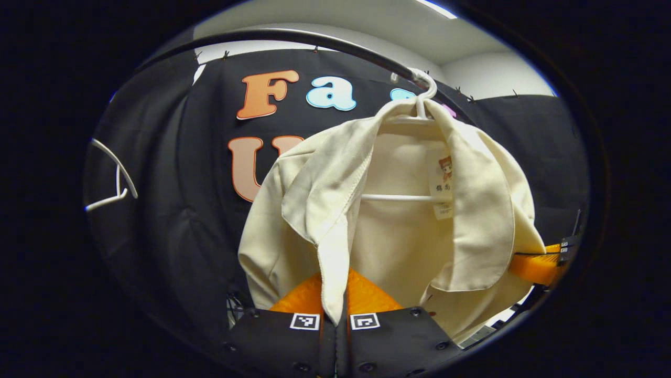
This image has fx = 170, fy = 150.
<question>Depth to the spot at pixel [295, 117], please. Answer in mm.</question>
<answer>614 mm.</answer>
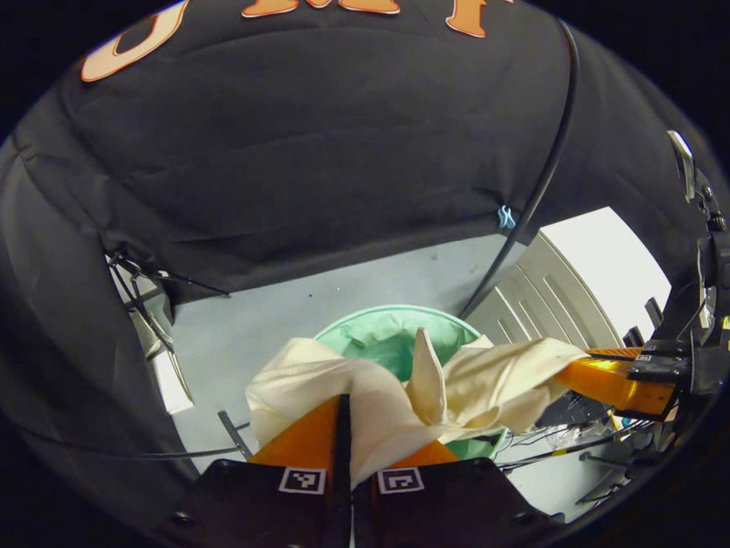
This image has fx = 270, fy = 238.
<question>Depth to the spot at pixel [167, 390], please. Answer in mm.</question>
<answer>669 mm.</answer>
